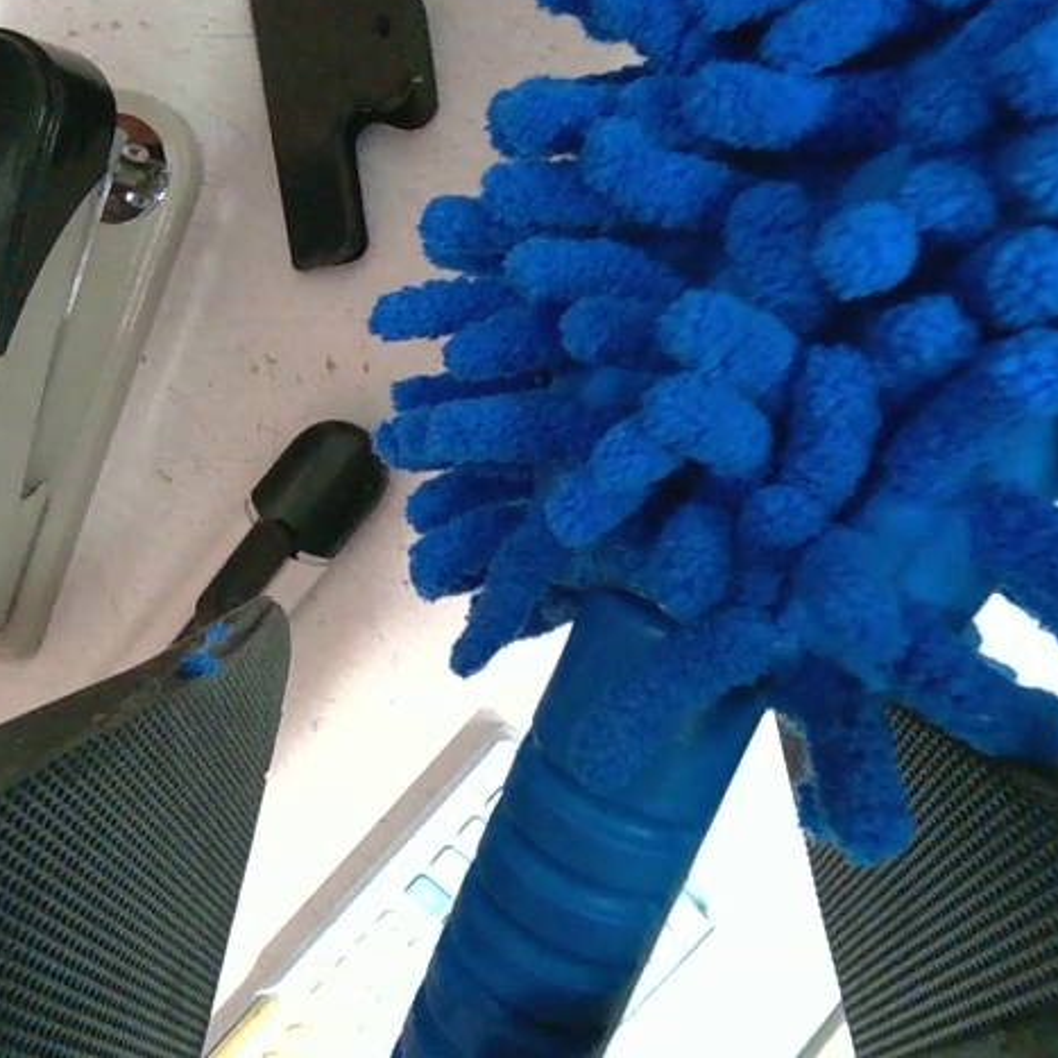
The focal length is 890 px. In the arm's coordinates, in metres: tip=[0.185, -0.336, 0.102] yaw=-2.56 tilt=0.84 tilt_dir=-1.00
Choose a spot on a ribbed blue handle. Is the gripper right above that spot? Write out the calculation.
Ribbed blue handle: pixel (576, 875)
Spot straight below the gripper: (524, 619)
Offset right in the image ≈ 0.005 m
Offset up in the image ≈ -0.020 m
Image right, in the arm's axes = (cos(yaw), sin(yaw)) = (cos(-2.56), sin(-2.56)) = (-0.836, -0.549)
Image up, in the arm's axes = (-sin(yaw), cos(yaw)) = (0.549, -0.836)
Move = offset right × image right + offset up × image up = 0.005 × (-0.836, -0.549) + (-0.020) × (0.549, -0.836) = (-0.015, 0.014) m
New position = tip + move = (0.185, -0.336) + (-0.015, 0.014) = (0.170, -0.322) m
Distance to move = √((-0.015)² + 0.014²) = 0.021 m
Lined up (within 0.02 m)? 0.021 ≥ 0.02, so no
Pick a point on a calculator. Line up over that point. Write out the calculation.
Calculator: pixel (331, 988)
Spot straight below the gripper: (524, 619)
Offset right in the image ≈ -0.051 m
Offset up in the image ≈ -0.112 m
Image right, in the arm's axes = (cos(yaw), sin(yaw)) = (cos(-2.56), sin(-2.56)) = (-0.836, -0.549)
Image up, in the arm's axes = (-sin(yaw), cos(yaw)) = (0.549, -0.836)
Move = offset right × image right + offset up × image up = -0.051 × (-0.836, -0.549) + (-0.112) × (0.549, -0.836) = (-0.019, 0.122) m
New position = tip + move = (0.185, -0.336) + (-0.019, 0.122) = (0.166, -0.214) m
Distance to move = √((-0.019)² + 0.122²) = 0.123 m
Already lined up (within 0.02 m)? 0.123 ≥ 0.02, so no
